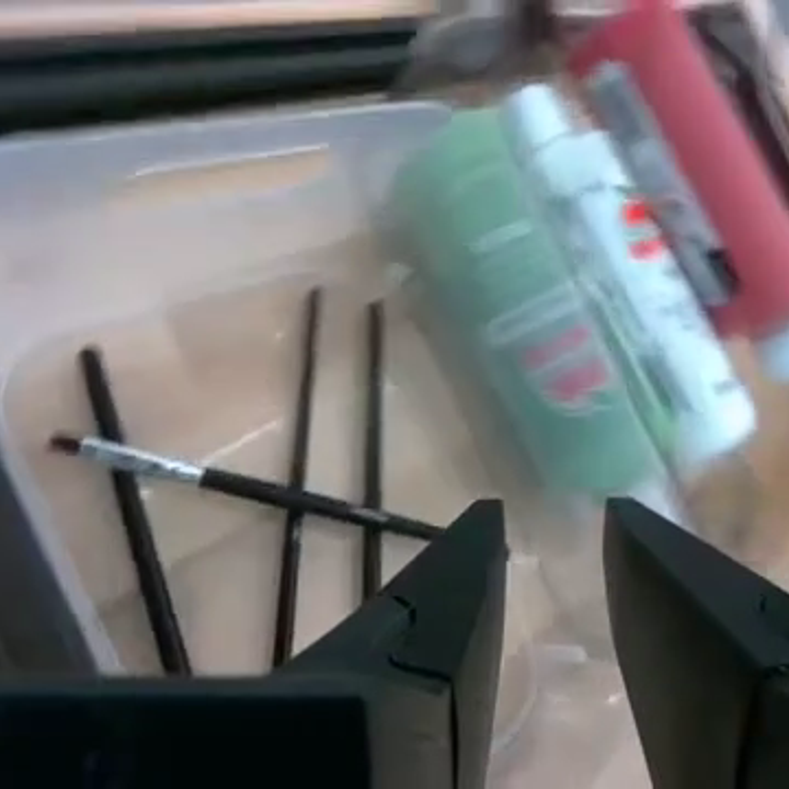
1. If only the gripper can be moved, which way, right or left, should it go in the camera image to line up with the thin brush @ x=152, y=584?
left
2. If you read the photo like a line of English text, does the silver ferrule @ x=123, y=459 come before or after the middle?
before
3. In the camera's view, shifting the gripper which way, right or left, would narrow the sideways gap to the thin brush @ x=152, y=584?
left
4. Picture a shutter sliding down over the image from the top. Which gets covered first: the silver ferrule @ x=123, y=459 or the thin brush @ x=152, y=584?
the silver ferrule
